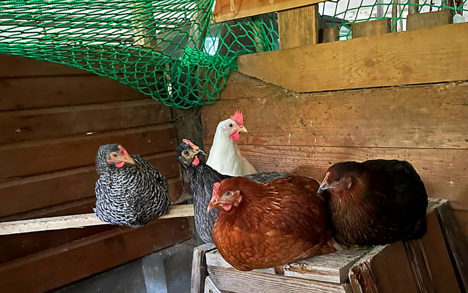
Need depth of the black hen at pixel <206, 184> from the camera. Report lengths in meters.

about 1.49 meters

What distance separates the spot at pixel <80, 163> from the black hen at pixel <206, 184>, in meters?

about 0.49 meters

For the log: distance between the spot at pixel <17, 9> and the spot at pixel <293, 238>, in meters?

about 0.78 meters

I want to know how far the spot at pixel <293, 238> is from the camera. Report lengths in meters.

about 1.18 meters

For this image, determine the depth of the spot at pixel <17, 9>. Report lengths in meters.

about 1.30 meters

From the camera, how far is the spot at pixel <319, 246>, in meters?

about 1.22 meters

Estimate the camera's range to the spot at pixel <80, 163>. Report lengths in meters.

about 1.78 meters

